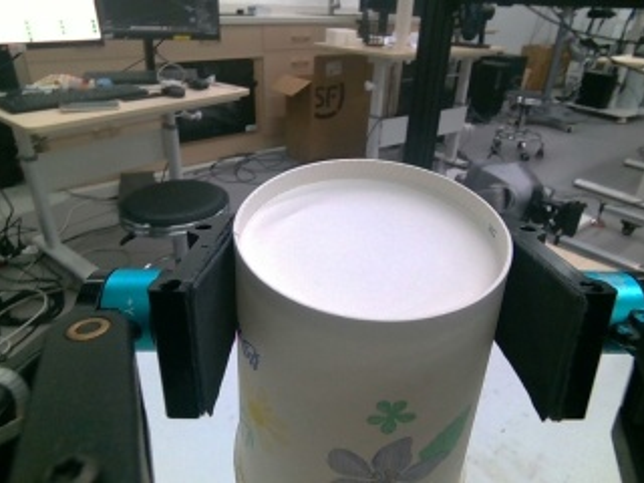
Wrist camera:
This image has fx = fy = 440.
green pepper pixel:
can't see any green pepper
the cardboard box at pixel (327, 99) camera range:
2.50 m
